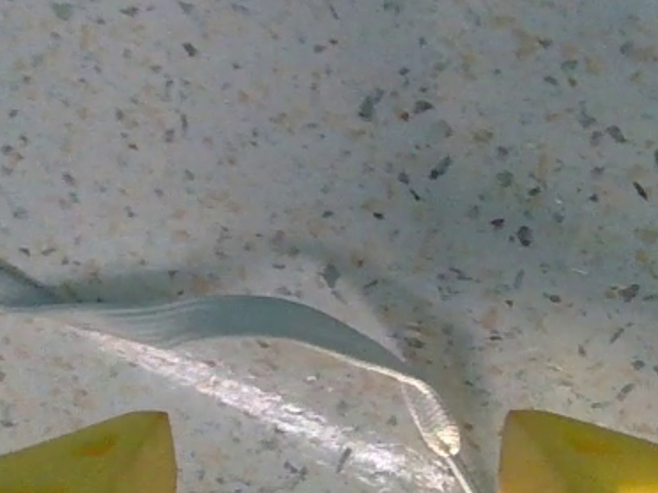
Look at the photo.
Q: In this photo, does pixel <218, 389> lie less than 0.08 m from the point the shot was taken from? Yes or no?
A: no
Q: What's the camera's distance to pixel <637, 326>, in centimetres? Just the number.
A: 11.6
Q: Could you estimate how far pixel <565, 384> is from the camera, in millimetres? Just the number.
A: 122
